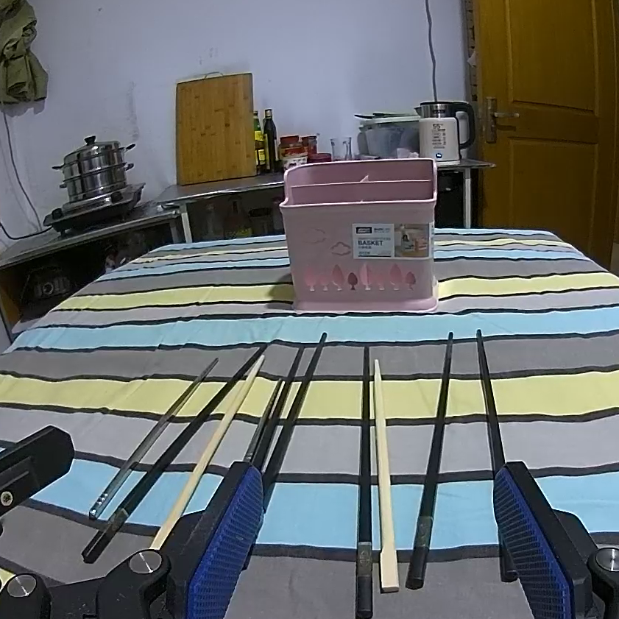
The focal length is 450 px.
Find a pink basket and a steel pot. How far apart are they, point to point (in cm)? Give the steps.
Pink basket: at (359, 223), depth ~ 39.8 cm
Steel pot: at (93, 170), depth ~ 121.0 cm
Offset across the image ~ 105.8 cm
Depth offset = 121.0 - 39.8 = 81.2 cm
Distance = sqrt(offset across the image**2 + depth offset**2) = sqrt(105.8**2 + 81.2**2) = 133.4 cm
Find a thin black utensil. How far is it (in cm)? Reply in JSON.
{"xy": [416, 575], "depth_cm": 18.6}
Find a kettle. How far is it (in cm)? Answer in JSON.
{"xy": [441, 143], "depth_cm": 145.2}
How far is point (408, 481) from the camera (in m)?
0.240
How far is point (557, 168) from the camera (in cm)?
175.3
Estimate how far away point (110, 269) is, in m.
1.312
